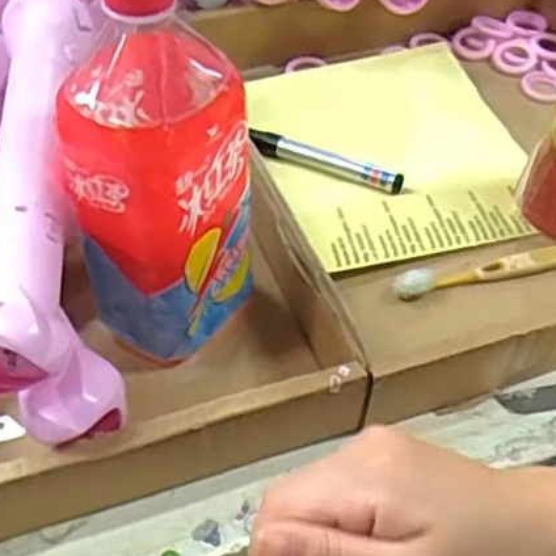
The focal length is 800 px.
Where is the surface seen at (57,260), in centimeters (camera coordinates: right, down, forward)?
(-10.6, -0.7, 39.0)

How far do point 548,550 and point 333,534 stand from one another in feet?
0.276

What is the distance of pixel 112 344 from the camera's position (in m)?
0.495

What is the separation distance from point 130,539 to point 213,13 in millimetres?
429

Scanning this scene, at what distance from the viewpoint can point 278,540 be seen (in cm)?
25.9

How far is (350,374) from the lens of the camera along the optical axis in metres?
0.419

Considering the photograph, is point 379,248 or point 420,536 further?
point 379,248

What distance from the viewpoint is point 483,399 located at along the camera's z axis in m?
0.479

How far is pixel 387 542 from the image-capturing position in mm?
260

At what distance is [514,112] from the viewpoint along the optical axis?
0.679 metres

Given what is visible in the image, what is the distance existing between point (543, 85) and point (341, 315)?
0.373m

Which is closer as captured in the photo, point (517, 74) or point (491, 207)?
point (491, 207)

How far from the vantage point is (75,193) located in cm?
41.2

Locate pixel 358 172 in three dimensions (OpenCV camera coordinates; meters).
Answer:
(0.060, -0.076, 0.601)

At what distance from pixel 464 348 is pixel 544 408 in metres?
0.084

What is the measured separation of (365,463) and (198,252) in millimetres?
193

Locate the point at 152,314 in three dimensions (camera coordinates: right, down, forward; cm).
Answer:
(-6.9, 2.1, 44.6)

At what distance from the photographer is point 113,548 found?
40.8 centimetres

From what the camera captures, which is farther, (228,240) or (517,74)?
(517,74)

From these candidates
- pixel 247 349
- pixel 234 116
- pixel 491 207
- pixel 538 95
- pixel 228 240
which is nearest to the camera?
pixel 234 116

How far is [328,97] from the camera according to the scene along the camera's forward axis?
2.154 feet

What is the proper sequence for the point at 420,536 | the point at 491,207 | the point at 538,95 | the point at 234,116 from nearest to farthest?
1. the point at 420,536
2. the point at 234,116
3. the point at 491,207
4. the point at 538,95

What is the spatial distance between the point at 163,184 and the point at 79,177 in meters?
0.045
